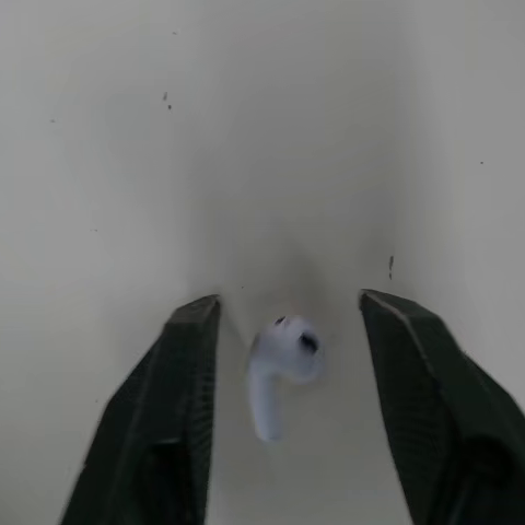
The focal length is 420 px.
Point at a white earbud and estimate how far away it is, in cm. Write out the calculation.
Location: (284, 350)
Endpoints: (253, 412), (307, 321)
Size in the image = sqrt((307 - 253)^2 + (412 - 321)^2) = 106 px
True size ≈ 2.7 cm
Distance from the camera = focal length * true size / size in the image = 420 * 2.7 / 106 = 10.7 cm
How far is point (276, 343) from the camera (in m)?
0.099
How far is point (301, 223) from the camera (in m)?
0.100
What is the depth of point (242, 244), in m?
0.100
